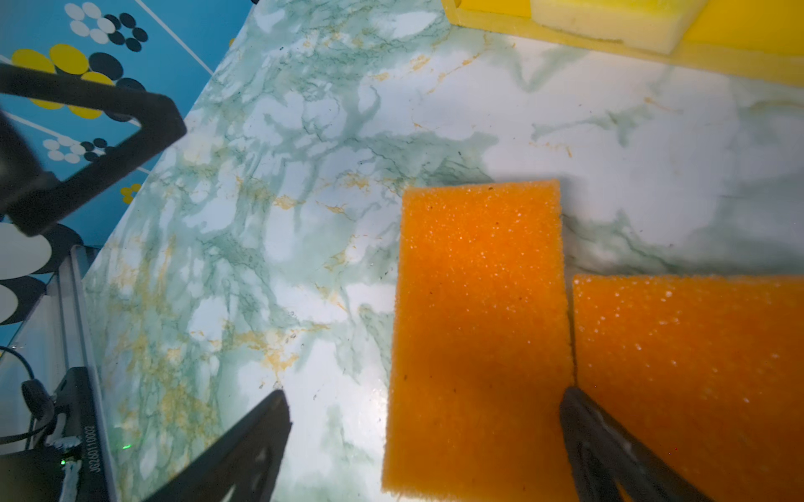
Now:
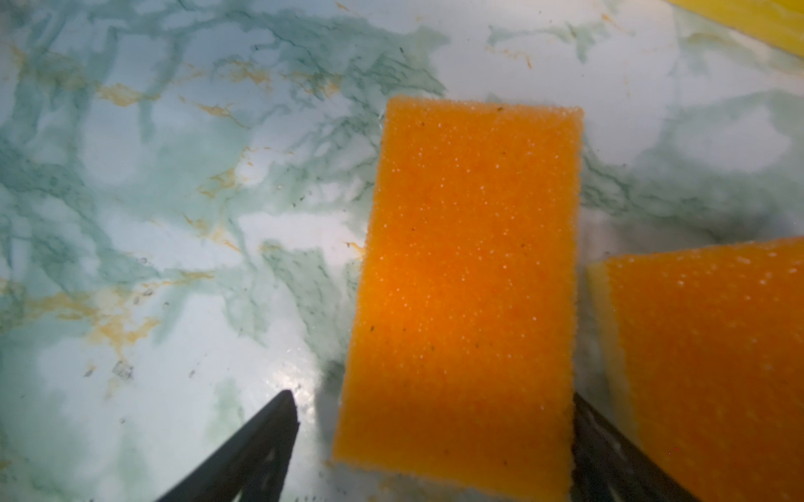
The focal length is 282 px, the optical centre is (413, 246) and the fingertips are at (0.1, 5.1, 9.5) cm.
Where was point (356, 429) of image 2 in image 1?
[399, 464]
